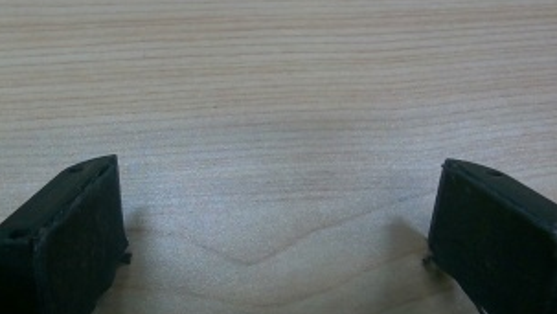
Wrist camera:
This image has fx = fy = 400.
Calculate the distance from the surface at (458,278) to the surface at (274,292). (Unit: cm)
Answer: Just about 4.0 cm.
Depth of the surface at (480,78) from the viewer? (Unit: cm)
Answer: Looks like 13.1 cm.
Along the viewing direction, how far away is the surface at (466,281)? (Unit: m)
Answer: About 0.083 m from the camera.
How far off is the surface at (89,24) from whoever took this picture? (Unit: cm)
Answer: About 12.8 cm.
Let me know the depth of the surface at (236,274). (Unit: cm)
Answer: Looks like 9.5 cm.
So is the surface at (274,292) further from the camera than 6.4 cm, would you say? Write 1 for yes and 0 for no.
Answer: 1
